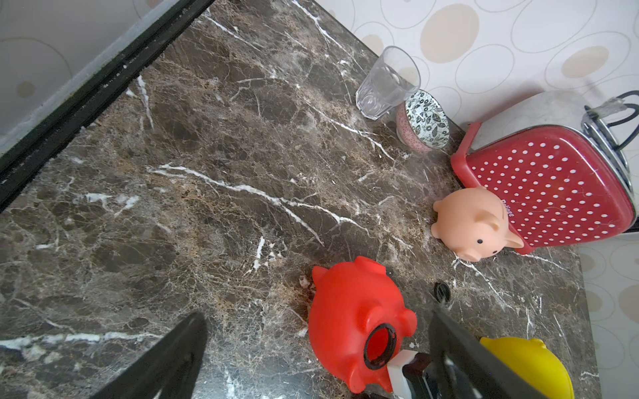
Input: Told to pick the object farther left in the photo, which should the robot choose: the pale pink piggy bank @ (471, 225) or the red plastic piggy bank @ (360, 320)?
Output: the red plastic piggy bank
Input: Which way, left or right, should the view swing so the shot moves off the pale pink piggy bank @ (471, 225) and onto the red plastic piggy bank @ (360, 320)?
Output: left
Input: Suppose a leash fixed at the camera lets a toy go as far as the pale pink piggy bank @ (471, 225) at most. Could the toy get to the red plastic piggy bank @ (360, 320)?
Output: yes
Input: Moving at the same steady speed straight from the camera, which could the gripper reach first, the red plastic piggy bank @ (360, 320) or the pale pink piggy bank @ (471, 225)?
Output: the red plastic piggy bank
